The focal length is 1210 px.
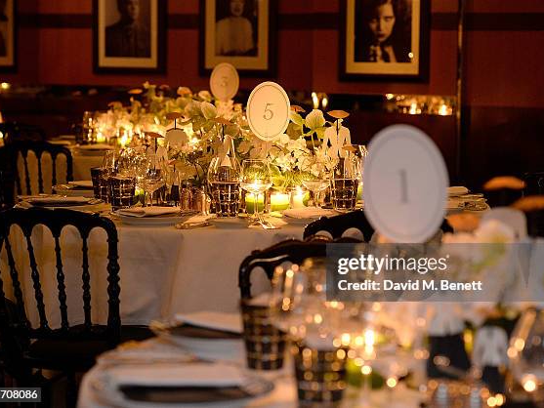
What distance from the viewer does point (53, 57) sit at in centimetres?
1259

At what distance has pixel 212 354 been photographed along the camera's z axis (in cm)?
238

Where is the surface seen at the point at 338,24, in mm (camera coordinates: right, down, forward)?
(594, -1604, 10844)

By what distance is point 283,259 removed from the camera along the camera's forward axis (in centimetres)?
322

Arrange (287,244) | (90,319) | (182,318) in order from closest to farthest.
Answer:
(182,318) < (287,244) < (90,319)

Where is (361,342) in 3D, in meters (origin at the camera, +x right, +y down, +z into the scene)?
(0.16, 0.25, 2.21)

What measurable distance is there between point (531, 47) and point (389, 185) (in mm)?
7448

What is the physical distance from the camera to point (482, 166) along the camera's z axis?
9.55 m

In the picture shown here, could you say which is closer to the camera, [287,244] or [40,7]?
[287,244]

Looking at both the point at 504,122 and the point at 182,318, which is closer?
the point at 182,318

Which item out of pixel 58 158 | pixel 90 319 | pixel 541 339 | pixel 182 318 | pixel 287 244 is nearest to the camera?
pixel 541 339

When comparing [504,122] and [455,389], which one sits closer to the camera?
[455,389]

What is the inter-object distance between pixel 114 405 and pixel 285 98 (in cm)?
307

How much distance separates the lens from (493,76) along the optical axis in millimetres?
9593

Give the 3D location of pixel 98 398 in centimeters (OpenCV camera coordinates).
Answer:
(-30, 34, 212)

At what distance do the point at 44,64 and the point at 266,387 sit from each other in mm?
10862

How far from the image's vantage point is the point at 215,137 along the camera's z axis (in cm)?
535

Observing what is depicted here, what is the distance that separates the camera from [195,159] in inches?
211

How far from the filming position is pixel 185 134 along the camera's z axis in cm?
552

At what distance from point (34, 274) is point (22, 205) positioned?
1.19 m

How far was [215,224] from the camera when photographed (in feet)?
16.1

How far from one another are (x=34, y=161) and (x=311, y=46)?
12.5 ft

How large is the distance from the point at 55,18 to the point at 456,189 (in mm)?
7516
